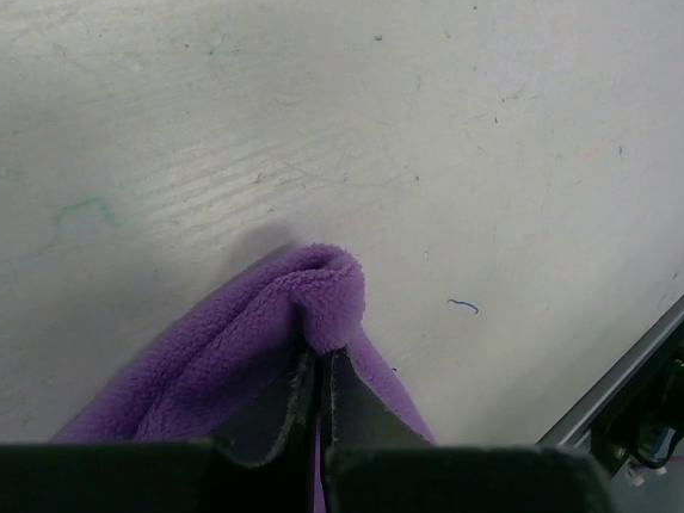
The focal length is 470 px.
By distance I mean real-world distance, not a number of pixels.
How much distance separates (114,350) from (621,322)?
1.053 feet

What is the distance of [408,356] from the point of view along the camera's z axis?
0.190 meters

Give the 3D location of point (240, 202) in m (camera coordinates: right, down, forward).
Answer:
(-0.028, -0.015, 0.131)

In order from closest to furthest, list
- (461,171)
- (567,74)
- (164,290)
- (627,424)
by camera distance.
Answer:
1. (164,290)
2. (461,171)
3. (567,74)
4. (627,424)

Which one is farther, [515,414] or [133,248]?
[515,414]

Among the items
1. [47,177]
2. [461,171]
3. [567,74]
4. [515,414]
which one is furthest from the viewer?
[515,414]

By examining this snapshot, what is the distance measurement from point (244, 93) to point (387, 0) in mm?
56

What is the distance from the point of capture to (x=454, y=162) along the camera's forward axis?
0.176 meters

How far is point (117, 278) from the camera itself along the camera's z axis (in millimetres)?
117

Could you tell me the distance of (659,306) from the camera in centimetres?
35.3

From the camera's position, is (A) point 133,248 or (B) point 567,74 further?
(B) point 567,74

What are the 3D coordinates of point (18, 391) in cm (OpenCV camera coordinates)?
(-7.7, 3.2, 11.0)

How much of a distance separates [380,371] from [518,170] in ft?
0.360

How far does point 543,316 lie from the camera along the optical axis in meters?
0.249

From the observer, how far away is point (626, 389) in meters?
0.337

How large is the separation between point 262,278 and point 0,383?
0.066 meters

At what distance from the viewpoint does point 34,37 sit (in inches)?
3.77

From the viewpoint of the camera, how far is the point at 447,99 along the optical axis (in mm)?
166

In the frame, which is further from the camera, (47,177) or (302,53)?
(302,53)

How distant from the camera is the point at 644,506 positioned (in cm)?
46.6

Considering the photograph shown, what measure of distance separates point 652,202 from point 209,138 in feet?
0.955

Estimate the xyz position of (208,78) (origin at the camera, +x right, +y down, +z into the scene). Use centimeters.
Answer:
(-3.3, -4.5, 11.7)

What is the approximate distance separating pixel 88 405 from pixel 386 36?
0.135 metres
